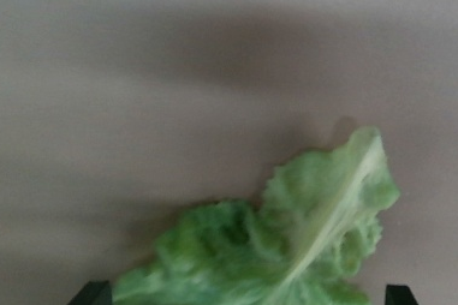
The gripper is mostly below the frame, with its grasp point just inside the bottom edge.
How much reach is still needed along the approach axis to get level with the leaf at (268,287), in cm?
5.8
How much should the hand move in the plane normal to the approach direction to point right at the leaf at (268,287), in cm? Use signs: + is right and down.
[0.4, 2.5]
